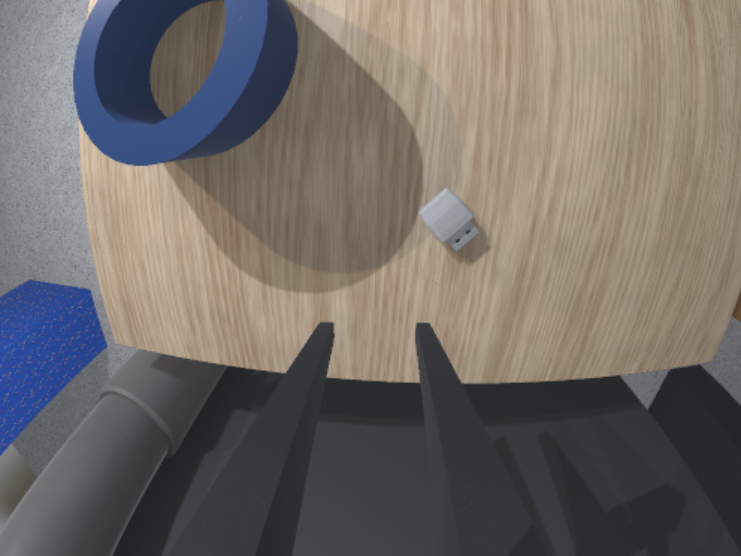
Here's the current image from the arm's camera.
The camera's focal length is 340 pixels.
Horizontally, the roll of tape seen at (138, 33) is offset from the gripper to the left.
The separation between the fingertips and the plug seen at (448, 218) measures 68 mm.
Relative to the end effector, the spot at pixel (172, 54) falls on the left.
